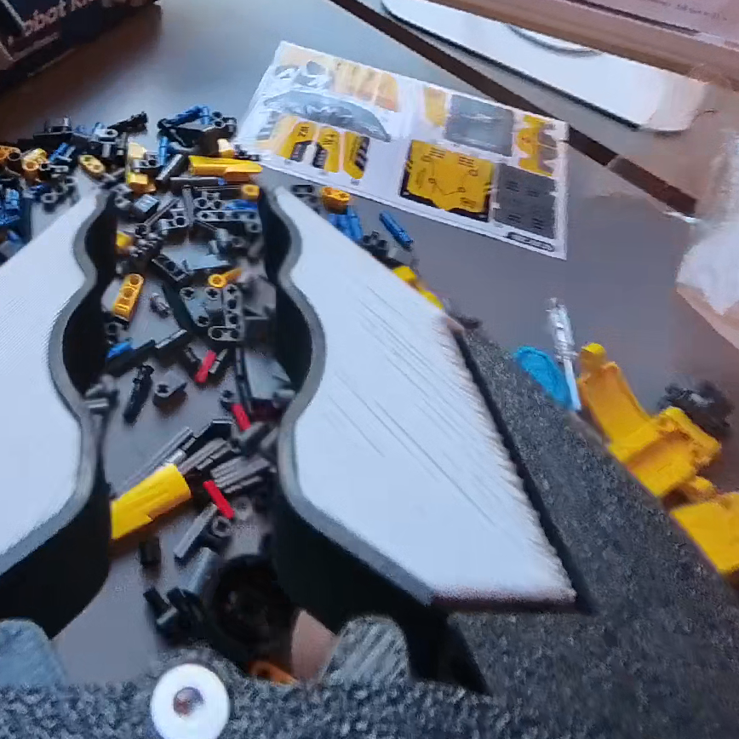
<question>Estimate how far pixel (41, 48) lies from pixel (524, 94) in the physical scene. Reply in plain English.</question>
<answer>It's about 317 mm.</answer>
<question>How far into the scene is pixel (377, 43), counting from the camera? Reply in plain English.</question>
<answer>Roughly 468 mm.</answer>
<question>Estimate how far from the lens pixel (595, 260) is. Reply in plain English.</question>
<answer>Looks like 403 mm.</answer>
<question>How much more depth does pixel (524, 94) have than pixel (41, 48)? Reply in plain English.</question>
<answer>Looks like 135 mm.</answer>
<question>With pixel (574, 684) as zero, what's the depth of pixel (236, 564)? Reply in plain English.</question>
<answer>Roughly 168 mm farther from the camera.</answer>
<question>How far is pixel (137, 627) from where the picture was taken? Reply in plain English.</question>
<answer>The depth is 234 mm.</answer>
